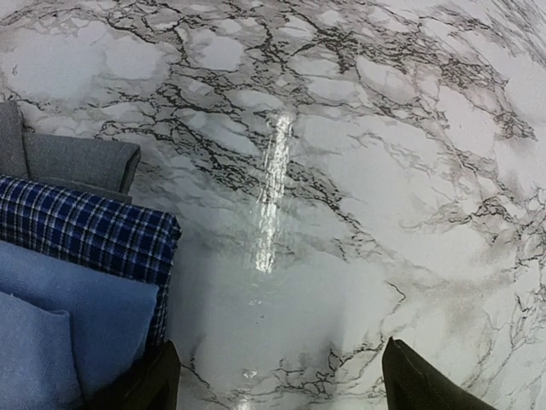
the cloth seen at x=116, y=238 side-to-side offset relative to the gripper:
left 4.9 cm
Cam view up-or-down from the gripper's centerline for the cloth seen at x=116, y=238:
up
